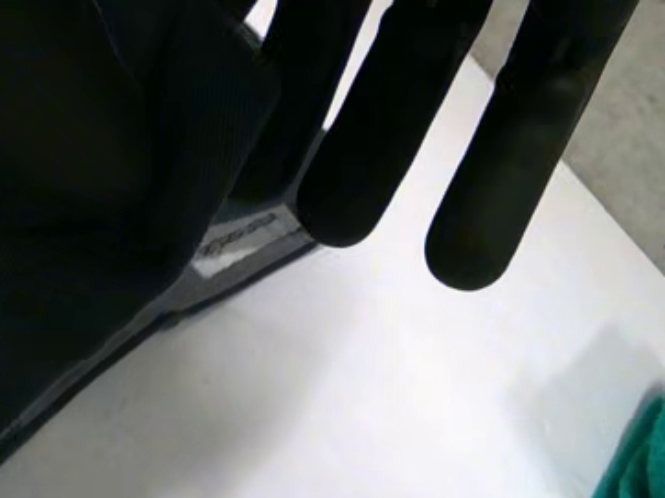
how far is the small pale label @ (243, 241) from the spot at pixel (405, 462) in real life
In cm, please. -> 10.3 centimetres
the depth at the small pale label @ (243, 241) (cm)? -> 28.4 centimetres
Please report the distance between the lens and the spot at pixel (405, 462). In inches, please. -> 10.6 inches
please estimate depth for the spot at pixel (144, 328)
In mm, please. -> 223 millimetres
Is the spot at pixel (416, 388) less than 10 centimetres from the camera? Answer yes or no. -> no
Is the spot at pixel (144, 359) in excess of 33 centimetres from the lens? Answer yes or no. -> no
